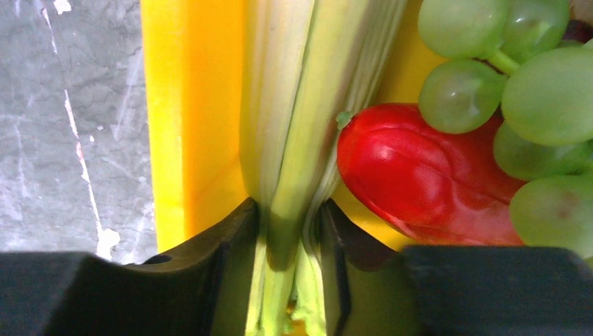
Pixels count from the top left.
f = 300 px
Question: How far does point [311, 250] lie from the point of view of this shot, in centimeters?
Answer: 13.5

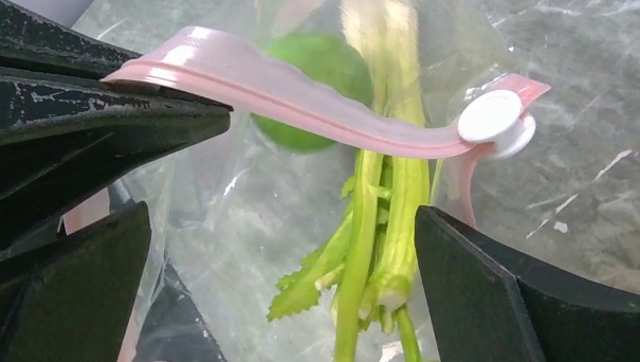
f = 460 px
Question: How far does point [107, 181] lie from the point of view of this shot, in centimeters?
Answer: 12.1

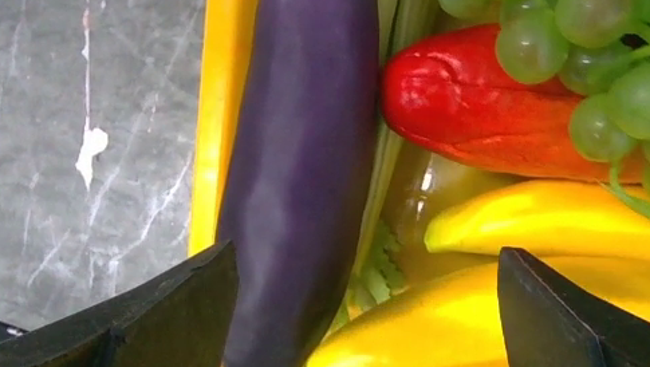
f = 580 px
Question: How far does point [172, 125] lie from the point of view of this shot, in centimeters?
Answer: 27.8

